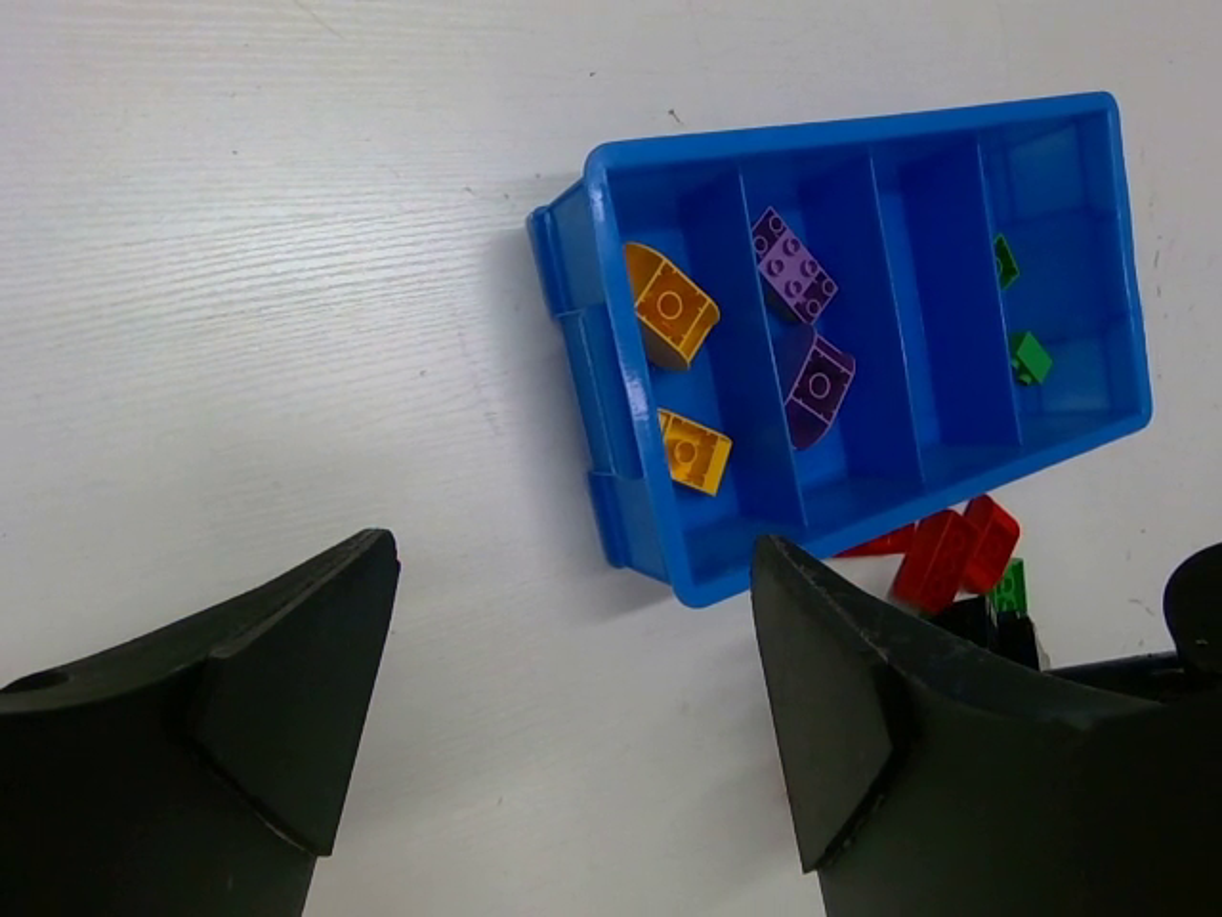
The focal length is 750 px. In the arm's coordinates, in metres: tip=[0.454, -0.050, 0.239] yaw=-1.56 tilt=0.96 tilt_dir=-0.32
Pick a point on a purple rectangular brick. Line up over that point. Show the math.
Purple rectangular brick: pixel (804, 287)
Where the gripper would land: (385, 499)
Error right in the picture ≈ 0.221 m
Error up in the picture ≈ 0.116 m
Picture right, in the arm's axes = (cos(yaw), sin(yaw)) = (cos(-1.56), sin(-1.56)) = (0.011, -1.000)
Picture up, in the arm's axes = (-sin(yaw), cos(yaw)) = (1.000, 0.011)
Move = error right * picture right + error up * picture up = 0.221 * (0.011, -1.000) + 0.116 * (1.000, 0.011) = (0.118, -0.220) m
Goal = tip + move = (0.454, -0.050) + (0.118, -0.220) = (0.572, -0.270) m
Length of the move = sqrt(0.118^2 + (-0.220)^2) = 0.250 m
Lined up before moving (within 0.02 m)? 0.250 >= 0.02, so no
